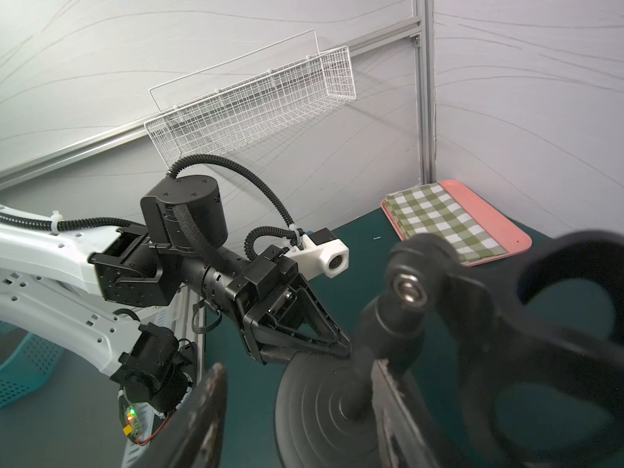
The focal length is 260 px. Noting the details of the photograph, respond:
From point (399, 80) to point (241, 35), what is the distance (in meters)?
0.40

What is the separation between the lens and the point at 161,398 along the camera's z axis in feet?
1.34

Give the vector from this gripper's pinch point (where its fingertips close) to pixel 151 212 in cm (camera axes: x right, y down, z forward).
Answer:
(-14.8, -6.8, 14.4)

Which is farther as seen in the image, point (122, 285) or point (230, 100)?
point (230, 100)

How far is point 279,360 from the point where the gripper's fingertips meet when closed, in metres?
0.16

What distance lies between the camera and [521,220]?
605mm

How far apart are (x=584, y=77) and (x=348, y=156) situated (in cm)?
43.2

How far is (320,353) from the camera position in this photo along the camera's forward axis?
0.724 feet

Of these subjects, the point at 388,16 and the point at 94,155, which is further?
the point at 388,16

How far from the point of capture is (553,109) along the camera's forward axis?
0.47 m

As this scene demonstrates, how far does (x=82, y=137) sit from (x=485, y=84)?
84.3 cm

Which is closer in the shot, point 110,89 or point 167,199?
point 167,199

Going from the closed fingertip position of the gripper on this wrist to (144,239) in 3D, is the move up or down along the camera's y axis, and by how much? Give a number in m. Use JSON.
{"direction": "up", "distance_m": 0.044}

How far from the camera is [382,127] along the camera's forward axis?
716mm

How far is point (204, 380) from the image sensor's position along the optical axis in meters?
0.08

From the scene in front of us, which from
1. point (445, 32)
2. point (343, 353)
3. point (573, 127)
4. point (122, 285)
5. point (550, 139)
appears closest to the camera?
point (343, 353)

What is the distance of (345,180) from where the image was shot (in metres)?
0.75

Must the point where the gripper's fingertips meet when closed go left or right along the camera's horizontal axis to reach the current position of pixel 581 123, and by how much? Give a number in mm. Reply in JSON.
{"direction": "right", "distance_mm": 432}

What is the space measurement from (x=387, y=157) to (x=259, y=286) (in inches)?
25.17

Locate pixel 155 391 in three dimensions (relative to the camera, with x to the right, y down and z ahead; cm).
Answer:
(-24.3, 22.8, 39.3)

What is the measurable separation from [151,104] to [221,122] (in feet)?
0.48

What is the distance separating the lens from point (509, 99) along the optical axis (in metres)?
0.53

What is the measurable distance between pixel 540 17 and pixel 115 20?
0.73 metres

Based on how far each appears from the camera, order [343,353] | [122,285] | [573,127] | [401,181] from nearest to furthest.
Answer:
[343,353], [122,285], [573,127], [401,181]

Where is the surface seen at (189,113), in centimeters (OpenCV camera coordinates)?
(-26.1, -24.0, 53.7)

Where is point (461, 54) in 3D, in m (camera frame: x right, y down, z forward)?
(0.318, -0.361, 0.583)

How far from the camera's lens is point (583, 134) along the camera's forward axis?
0.45 metres
